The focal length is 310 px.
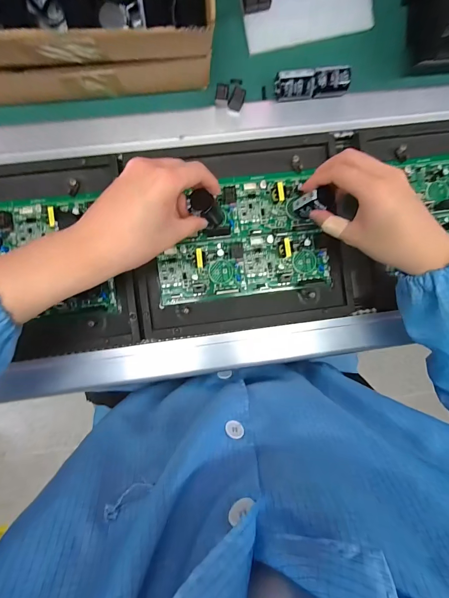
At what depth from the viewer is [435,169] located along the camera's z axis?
40.2 cm

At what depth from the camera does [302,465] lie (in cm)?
25.3

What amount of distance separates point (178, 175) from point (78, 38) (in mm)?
143

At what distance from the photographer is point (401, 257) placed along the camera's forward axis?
0.29 meters

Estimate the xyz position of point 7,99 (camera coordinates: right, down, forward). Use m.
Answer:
(-0.244, -0.225, 0.345)

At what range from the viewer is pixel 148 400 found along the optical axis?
1.222 feet

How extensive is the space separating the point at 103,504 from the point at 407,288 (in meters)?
0.33

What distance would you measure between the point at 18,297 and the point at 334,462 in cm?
27.9

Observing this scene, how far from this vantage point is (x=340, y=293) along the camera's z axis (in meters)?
0.40

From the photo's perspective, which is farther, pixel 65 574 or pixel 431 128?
pixel 431 128

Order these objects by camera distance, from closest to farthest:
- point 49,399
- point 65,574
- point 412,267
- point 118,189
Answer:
1. point 65,574
2. point 118,189
3. point 412,267
4. point 49,399

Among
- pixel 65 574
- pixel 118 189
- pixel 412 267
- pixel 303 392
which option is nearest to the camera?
pixel 65 574

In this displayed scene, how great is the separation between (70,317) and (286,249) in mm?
279

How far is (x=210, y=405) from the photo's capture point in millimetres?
352

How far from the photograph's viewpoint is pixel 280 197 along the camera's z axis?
37.7 centimetres

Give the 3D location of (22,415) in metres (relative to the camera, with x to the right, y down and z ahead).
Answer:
(-0.723, 0.416, 1.096)

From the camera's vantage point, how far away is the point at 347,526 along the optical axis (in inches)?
7.38

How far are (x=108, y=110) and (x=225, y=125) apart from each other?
158 millimetres

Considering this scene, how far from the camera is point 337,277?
398 mm

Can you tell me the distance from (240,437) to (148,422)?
0.10 m

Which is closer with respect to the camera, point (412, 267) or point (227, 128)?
point (412, 267)

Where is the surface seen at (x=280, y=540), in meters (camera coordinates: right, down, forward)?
(0.032, 0.138, 0.175)

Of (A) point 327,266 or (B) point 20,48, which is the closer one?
(B) point 20,48
